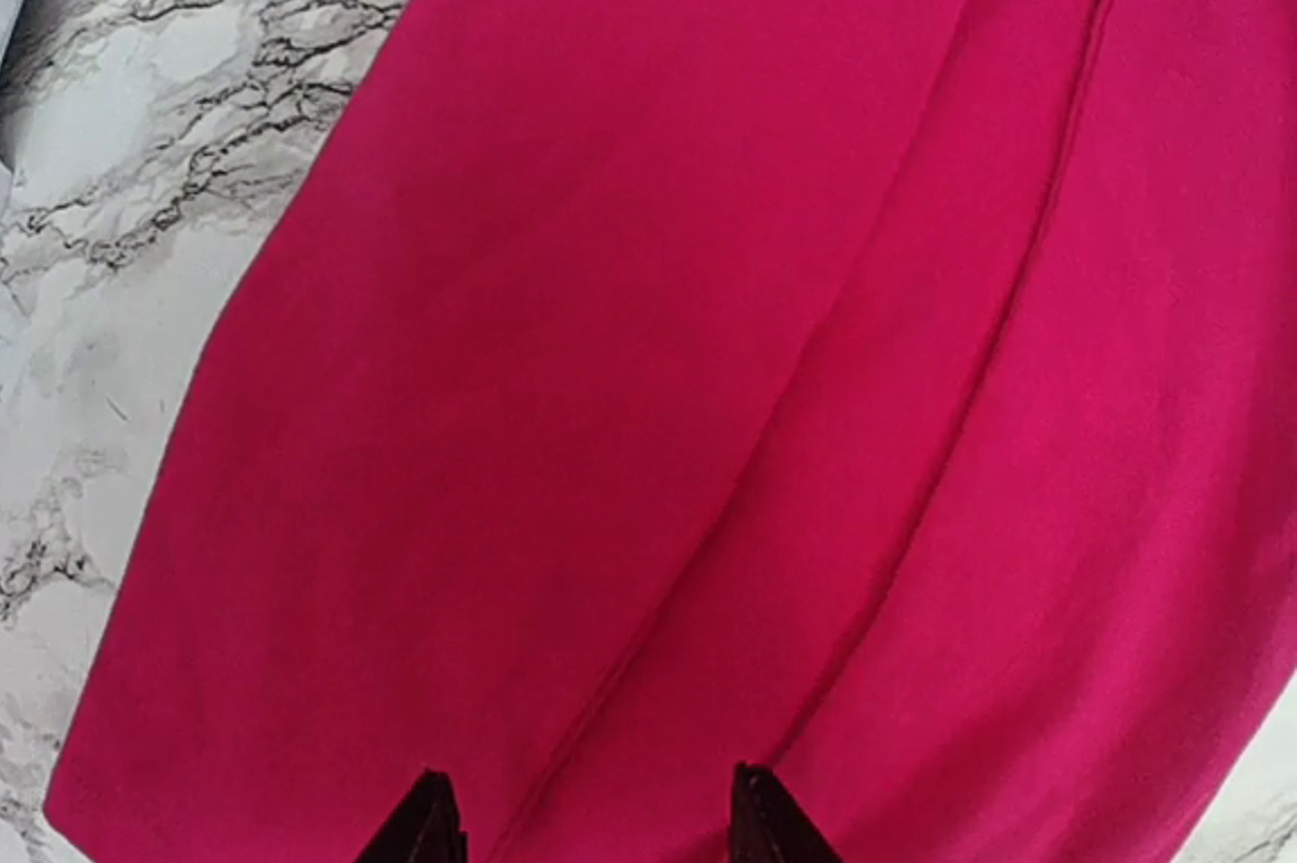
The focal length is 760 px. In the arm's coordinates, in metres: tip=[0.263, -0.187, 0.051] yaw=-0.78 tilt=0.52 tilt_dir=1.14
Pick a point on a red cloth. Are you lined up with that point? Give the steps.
Red cloth: pixel (758, 346)
Spot straight below the gripper: (642, 705)
Offset right in the image ≈ 0.022 m
Offset up in the image ≈ 0.066 m
Image right, in the arm's axes = (cos(yaw), sin(yaw)) = (cos(-0.78), sin(-0.78)) = (0.711, -0.703)
Image up, in the arm's axes = (-sin(yaw), cos(yaw)) = (0.703, 0.711)
Move = offset right × image right + offset up × image up = 0.022 × (0.711, -0.703) + 0.066 × (0.703, 0.711) = (0.062, 0.031) m
New position = tip + move = (0.263, -0.187) + (0.062, 0.031) = (0.325, -0.156) m
Distance to move = √(0.062² + 0.031²) = 0.069 m
Lined up (within 0.02 m)? 0.069 ≥ 0.02, so no
